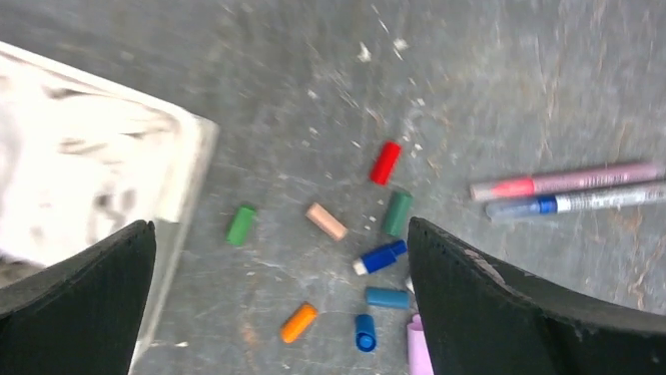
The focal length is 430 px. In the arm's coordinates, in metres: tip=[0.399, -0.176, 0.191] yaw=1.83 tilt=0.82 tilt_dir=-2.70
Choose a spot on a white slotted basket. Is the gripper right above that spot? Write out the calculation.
White slotted basket: at (192, 156)
Going straight down, the gripper lands at: (325, 180)
Gap right in the picture ≈ -0.067 m
Gap up in the picture ≈ 0.021 m
Picture right, in the arm's axes = (cos(yaw), sin(yaw)) = (cos(1.83), sin(1.83)) = (-0.256, 0.967)
Picture up, in the arm's axes = (-sin(yaw), cos(yaw)) = (-0.967, -0.256)
Move = gap right × picture right + gap up × picture up = -0.067 × (-0.256, 0.967) + 0.021 × (-0.967, -0.256) = (-0.003, -0.070) m
Goal = tip + move = (0.399, -0.176) + (-0.003, -0.070) = (0.396, -0.246) m
Distance to move = √((-0.003)² + (-0.070)²) = 0.070 m
Lined up (within 0.02 m)? 0.070 ≥ 0.02, so no
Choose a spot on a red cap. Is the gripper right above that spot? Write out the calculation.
Red cap: at (385, 160)
Going straight down, the gripper lands at: (325, 180)
Gap right in the picture ≈ 0.042 m
Gap up in the picture ≈ 0.015 m
Picture right, in the arm's axes = (cos(yaw), sin(yaw)) = (cos(1.83), sin(1.83)) = (-0.256, 0.967)
Picture up, in the arm's axes = (-sin(yaw), cos(yaw)) = (-0.967, -0.256)
Move = gap right × picture right + gap up × picture up = 0.042 × (-0.256, 0.967) + 0.015 × (-0.967, -0.256) = (-0.025, 0.037) m
Goal = tip + move = (0.399, -0.176) + (-0.025, 0.037) = (0.374, -0.139) m
Distance to move = √((-0.025)² + 0.037²) = 0.045 m
Lined up (within 0.02 m)? 0.045 ≥ 0.02, so no
